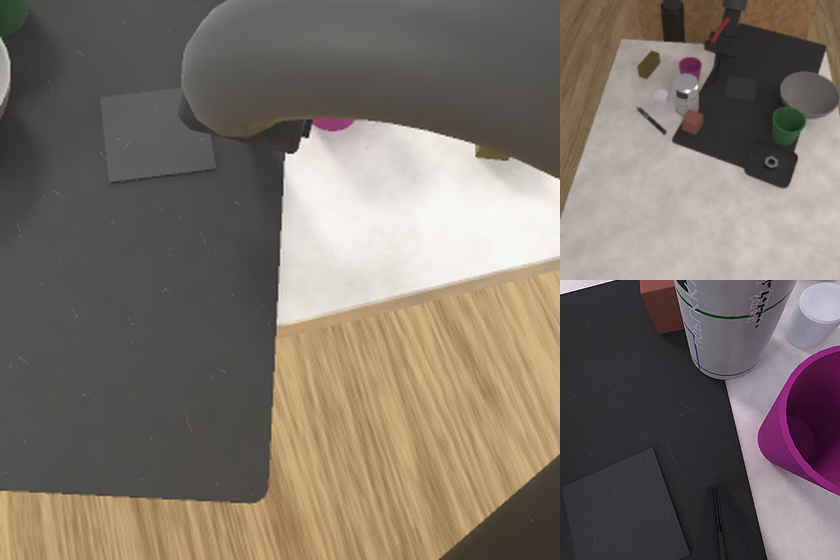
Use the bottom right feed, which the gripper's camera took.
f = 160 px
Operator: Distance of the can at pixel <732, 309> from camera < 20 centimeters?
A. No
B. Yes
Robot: B. Yes
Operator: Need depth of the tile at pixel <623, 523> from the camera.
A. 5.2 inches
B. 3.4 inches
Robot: A. 5.2 inches
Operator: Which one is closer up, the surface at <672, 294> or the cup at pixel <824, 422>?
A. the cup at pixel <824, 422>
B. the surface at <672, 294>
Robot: A. the cup at pixel <824, 422>
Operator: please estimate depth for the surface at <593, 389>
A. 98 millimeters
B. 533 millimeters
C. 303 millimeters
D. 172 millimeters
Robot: D. 172 millimeters
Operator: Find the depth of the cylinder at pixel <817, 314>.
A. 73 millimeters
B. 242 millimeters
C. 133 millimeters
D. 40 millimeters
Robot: C. 133 millimeters
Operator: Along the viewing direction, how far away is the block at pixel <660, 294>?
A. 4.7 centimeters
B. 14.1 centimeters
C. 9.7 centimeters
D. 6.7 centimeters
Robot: B. 14.1 centimeters
